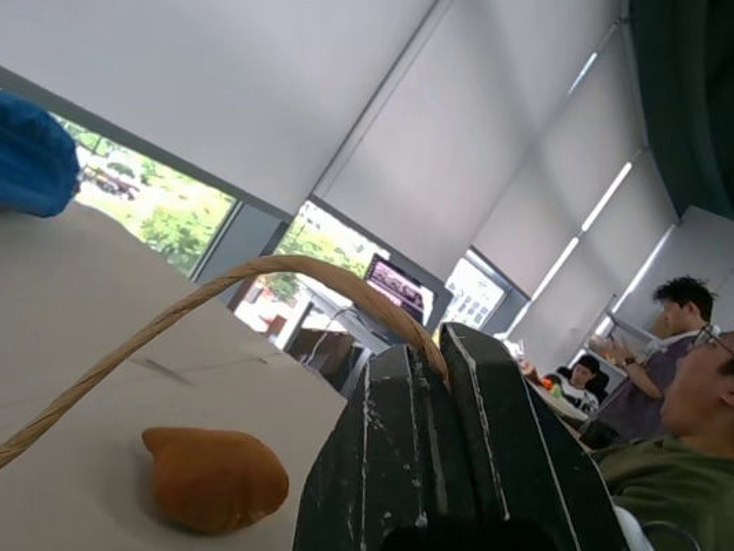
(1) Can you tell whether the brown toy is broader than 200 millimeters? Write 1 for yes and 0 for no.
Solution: 0
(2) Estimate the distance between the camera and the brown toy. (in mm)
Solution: Approximately 324 millimeters
